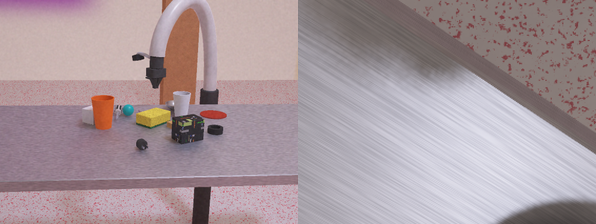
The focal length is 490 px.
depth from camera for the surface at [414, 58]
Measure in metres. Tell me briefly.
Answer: The depth is 0.189 metres.
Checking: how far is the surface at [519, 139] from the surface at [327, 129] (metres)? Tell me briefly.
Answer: It's about 0.079 metres.
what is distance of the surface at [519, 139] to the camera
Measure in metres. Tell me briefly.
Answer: 0.204 metres.
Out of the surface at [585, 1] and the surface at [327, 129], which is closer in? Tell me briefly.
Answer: The surface at [327, 129], I think.
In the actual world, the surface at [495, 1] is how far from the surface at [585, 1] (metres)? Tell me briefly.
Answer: Around 0.176 metres, point to point.
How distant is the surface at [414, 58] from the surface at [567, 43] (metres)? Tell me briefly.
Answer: Approximately 0.831 metres.
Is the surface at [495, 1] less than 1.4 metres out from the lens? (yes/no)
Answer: yes
